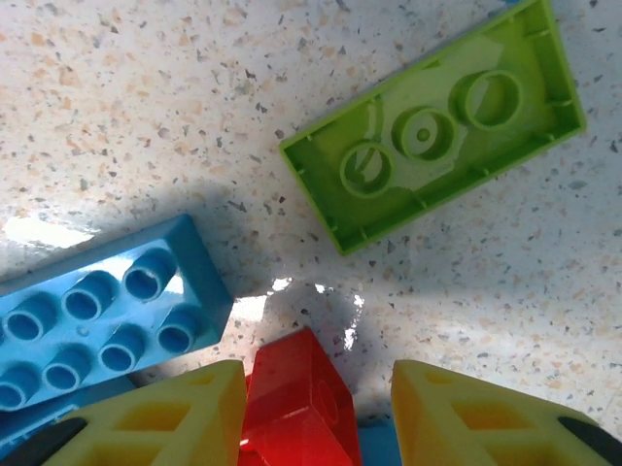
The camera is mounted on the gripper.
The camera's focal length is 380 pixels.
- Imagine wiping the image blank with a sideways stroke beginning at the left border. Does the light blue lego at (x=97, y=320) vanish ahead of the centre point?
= yes
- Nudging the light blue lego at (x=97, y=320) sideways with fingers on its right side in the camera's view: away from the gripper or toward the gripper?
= away from the gripper
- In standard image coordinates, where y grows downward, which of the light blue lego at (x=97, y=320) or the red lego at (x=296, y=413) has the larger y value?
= the red lego
